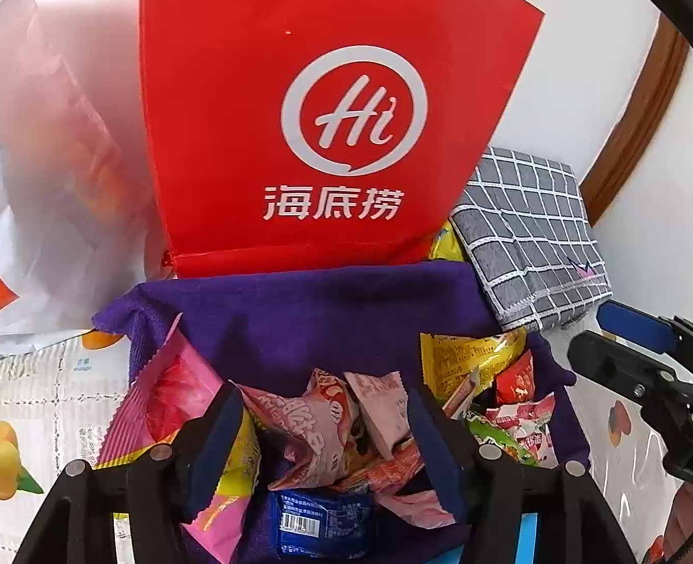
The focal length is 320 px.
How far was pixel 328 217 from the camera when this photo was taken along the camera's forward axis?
21.4 centimetres

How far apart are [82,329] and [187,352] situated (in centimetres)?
12.1

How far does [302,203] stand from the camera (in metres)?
0.198

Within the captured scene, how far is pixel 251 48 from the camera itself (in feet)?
0.358

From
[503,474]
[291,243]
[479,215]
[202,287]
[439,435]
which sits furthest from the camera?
[479,215]

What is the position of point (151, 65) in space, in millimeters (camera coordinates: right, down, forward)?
(-84, -101, 96)

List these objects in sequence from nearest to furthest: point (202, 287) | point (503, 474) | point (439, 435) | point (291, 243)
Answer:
point (503, 474)
point (439, 435)
point (202, 287)
point (291, 243)

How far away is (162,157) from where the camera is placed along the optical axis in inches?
5.38

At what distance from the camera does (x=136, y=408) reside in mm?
106

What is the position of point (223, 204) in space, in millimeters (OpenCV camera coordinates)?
(-74, -49, 178)

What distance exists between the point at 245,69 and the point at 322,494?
0.213 meters

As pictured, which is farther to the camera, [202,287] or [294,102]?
[202,287]

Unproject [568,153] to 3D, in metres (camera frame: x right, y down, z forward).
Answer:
(0.383, -0.228, 0.409)

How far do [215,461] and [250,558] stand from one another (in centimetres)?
11.2

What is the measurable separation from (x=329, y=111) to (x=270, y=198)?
0.066 meters

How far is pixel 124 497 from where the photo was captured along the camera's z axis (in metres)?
0.052

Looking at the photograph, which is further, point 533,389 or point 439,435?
point 533,389

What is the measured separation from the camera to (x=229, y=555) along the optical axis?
103 millimetres

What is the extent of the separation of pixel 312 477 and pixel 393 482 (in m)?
0.053

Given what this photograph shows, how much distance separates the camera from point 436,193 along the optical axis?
0.744 feet

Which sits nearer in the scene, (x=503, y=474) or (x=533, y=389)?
(x=503, y=474)

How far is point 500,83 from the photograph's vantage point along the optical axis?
0.160 meters

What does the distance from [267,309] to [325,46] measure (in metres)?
0.179
